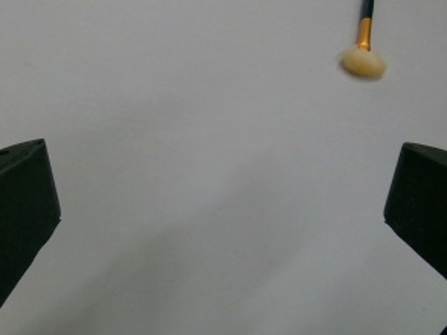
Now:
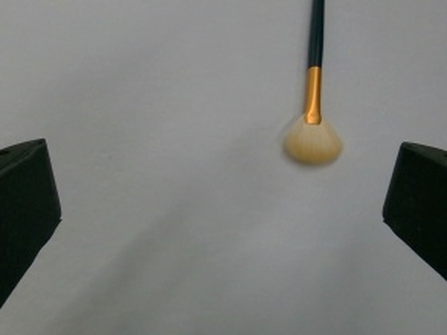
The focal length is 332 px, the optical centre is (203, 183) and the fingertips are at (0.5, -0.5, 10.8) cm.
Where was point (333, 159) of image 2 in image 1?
[379, 76]
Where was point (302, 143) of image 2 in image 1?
[355, 61]
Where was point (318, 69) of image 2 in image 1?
[369, 19]
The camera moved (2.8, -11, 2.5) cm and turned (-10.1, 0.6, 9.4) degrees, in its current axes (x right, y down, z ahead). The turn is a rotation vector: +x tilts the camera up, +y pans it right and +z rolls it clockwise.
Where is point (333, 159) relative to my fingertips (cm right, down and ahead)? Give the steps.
Same point in image 1: (379, 76)
Lens distortion: small
Without the rotation = (379, 76) rotated by (10.1, -0.6, -9.4) degrees = (363, -23)
Shift in y = -23 − 159 = -182 px
Pixels from centre = -23 − 183 = -206 px
Depth = (focal length × move down − pixels from centre × move ahead) / shift = (332 × (-11) − (-206) × 2.5) / (-182) = (-3652 − (-515)) / (-182) = -3137 / (-182) = 17.2 cm
Right of the camera = (x − centre x) × depth / focal length = (333 − 203) × 17.2 / 332 = 6.7 cm
Down from the camera = (y − centre y) × depth / focal length = (159 − 183) × 17.2 / 332 = -1.2 cm
Offset = (right, down, depth) − fingertips = (6.7, -1.2, 17.2) − (0.5, -0.5, 10.8) = (6.2, -0.7, 6.4) cm
Between the fingers? no
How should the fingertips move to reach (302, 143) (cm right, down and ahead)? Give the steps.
Same point in image 1: (355, 61)
Lens distortion: small
Without the rotation = (355, 61) rotated by (10.1, -0.6, -9.4) degrees = (336, -36)
Shift in y = -36 − 143 = -179 px
Pixels from centre = -36 − 183 = -219 px
Depth = (focal length × move down − pixels from centre × move ahead) / shift = (332 × (-11) − (-219) × 2.5) / (-179) = (-3652 − (-547.5)) / (-179) = -3104.5 / (-179) = 17.3 cm
Right of the camera = (x − centre x) × depth / focal length = (302 − 203) × 17.3 / 332 = 5.2 cm
Down from the camera = (y − centre y) × depth / focal length = (143 − 183) × 17.3 / 332 = -2.1 cm
Offset = (right, down, depth) − fingertips = (5.2, -2.1, 17.3) − (0.5, -0.5, 10.8) = (4.7, -1.6, 6.5) cm
Between the fingers? no
